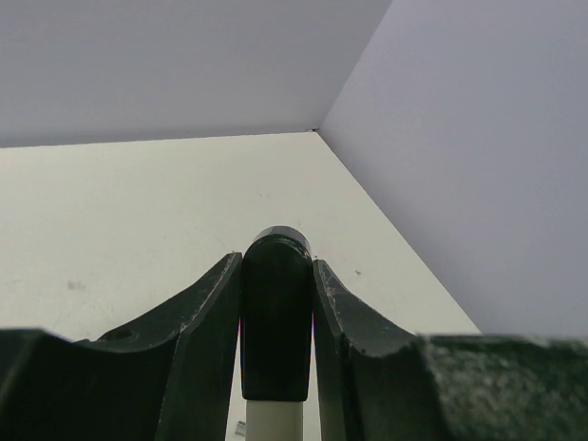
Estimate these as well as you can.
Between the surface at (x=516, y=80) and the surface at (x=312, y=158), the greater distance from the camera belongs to the surface at (x=312, y=158).
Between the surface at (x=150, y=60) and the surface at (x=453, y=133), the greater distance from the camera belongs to the surface at (x=453, y=133).
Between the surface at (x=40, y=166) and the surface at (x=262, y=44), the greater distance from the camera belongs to the surface at (x=262, y=44).
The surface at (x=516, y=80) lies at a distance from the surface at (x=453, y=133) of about 13.5 cm.
